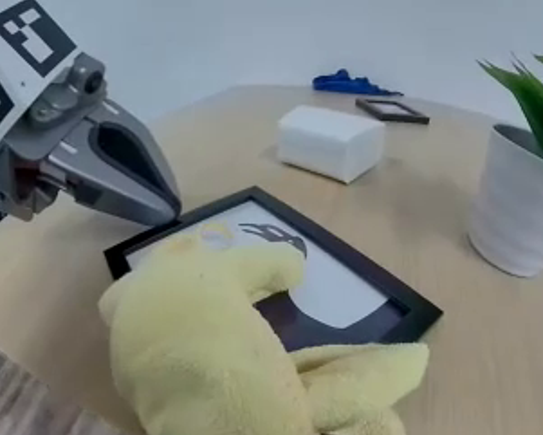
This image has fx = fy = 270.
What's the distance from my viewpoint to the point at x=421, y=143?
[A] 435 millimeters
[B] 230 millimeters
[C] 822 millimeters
A

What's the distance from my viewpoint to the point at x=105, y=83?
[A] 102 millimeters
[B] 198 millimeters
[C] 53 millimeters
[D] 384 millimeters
B

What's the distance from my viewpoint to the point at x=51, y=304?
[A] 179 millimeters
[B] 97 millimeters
A

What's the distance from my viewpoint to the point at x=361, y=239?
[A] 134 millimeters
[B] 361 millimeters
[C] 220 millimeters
C

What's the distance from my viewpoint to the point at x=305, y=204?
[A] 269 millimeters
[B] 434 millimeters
A

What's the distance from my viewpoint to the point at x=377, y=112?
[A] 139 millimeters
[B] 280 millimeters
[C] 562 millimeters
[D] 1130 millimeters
C

